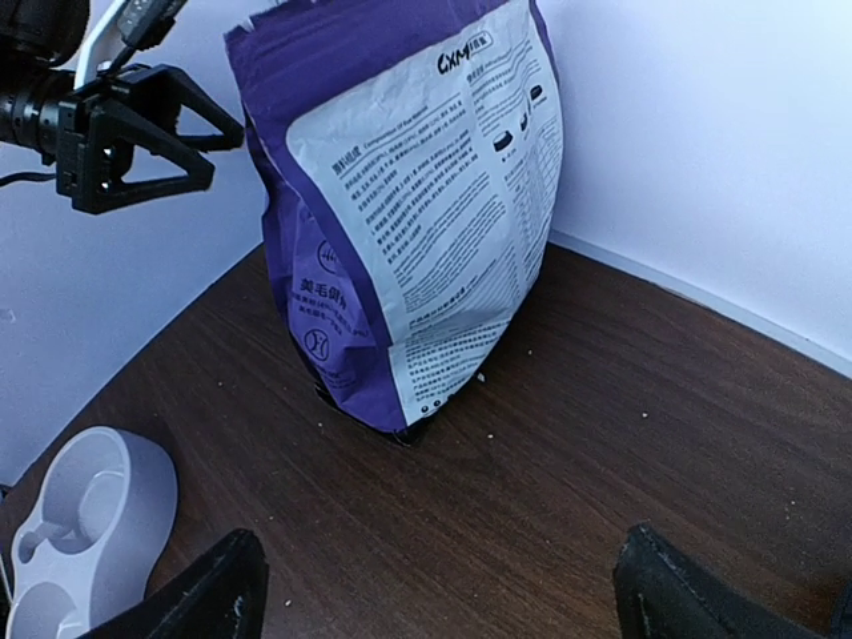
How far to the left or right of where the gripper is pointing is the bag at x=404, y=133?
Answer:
1.5 cm left.
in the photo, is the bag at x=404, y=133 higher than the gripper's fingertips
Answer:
Yes.
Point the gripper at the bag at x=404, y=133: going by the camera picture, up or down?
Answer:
Up.
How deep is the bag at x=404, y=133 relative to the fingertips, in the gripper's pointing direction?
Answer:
Approx. 15.2 cm.
